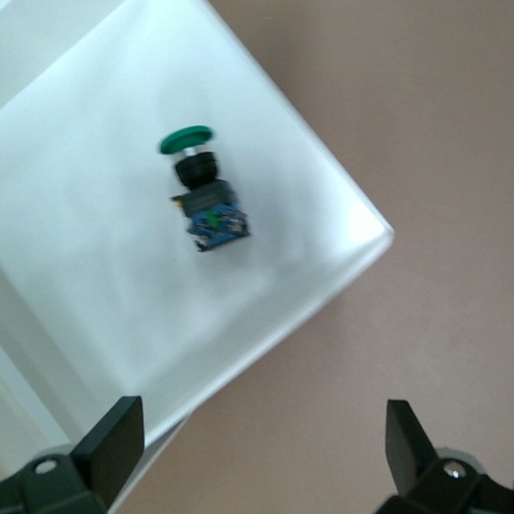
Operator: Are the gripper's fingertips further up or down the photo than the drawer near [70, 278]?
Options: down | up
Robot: down
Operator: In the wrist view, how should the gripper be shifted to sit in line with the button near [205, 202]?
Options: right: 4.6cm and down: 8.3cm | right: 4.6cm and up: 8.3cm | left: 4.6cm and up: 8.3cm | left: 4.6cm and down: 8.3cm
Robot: left: 4.6cm and up: 8.3cm
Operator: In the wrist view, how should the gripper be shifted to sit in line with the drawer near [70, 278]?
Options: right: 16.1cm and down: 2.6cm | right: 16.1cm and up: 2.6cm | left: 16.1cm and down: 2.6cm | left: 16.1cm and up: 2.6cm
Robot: left: 16.1cm and up: 2.6cm
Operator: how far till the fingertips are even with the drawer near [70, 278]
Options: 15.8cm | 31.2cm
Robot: 15.8cm
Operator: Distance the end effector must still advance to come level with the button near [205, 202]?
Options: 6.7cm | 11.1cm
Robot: 11.1cm
